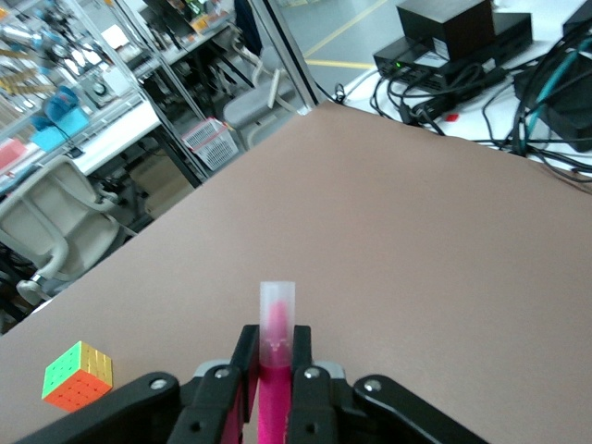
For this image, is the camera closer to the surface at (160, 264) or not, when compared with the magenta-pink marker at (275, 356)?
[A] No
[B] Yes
A
